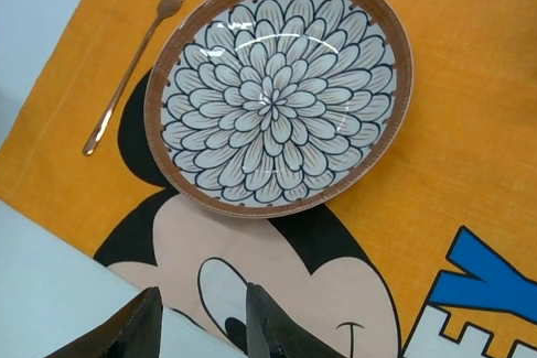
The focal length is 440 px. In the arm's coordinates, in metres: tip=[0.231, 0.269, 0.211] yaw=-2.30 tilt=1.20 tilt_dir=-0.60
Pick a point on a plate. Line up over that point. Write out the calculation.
Plate: at (277, 88)
Spot straight below the gripper: (295, 336)
Error right in the image ≈ 0.001 m
Error up in the image ≈ 0.195 m
Image right, in the arm's axes = (cos(yaw), sin(yaw)) = (cos(-2.30), sin(-2.30)) = (-0.666, -0.746)
Image up, in the arm's axes = (-sin(yaw), cos(yaw)) = (0.746, -0.666)
Move = error right × image right + error up × image up = 0.001 × (-0.666, -0.746) + 0.195 × (0.746, -0.666) = (0.145, -0.131) m
Goal = tip + move = (0.231, 0.269) + (0.145, -0.131) = (0.376, 0.138) m
Length of the move = √(0.145² + (-0.131)²) = 0.195 m
Lined up already (within 0.02 m)? 0.195 ≥ 0.02, so no
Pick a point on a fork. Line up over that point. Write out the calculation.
Fork: at (165, 8)
Spot straight below the gripper: (295, 336)
Error right in the image ≈ -0.101 m
Error up in the image ≈ 0.312 m
Image right, in the arm's axes = (cos(yaw), sin(yaw)) = (cos(-2.30), sin(-2.30)) = (-0.666, -0.746)
Image up, in the arm's axes = (-sin(yaw), cos(yaw)) = (0.746, -0.666)
Move = error right × image right + error up × image up = -0.101 × (-0.666, -0.746) + 0.312 × (0.746, -0.666) = (0.300, -0.132) m
Goal = tip + move = (0.231, 0.269) + (0.300, -0.132) = (0.531, 0.137) m
Length of the move = √(0.300² + (-0.132)²) = 0.328 m
Lined up already (within 0.02 m)? 0.328 ≥ 0.02, so no
